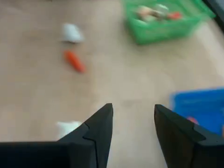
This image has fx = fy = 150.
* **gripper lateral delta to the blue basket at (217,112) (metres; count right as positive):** 0.14
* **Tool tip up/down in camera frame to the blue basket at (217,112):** down
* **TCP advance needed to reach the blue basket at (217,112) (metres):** 0.11
